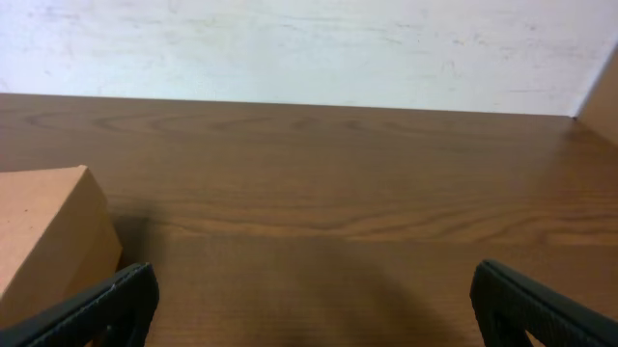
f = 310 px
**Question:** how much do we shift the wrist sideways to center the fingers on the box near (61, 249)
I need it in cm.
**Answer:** 16.2 centimeters left, approximately.

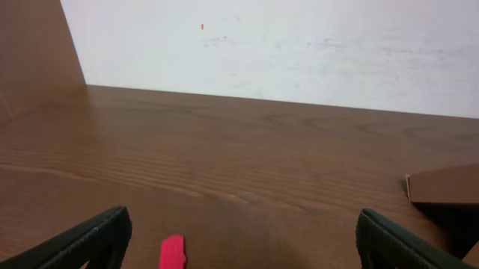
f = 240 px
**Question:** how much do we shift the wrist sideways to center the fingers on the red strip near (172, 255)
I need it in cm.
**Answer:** 7.1 centimeters left, approximately.

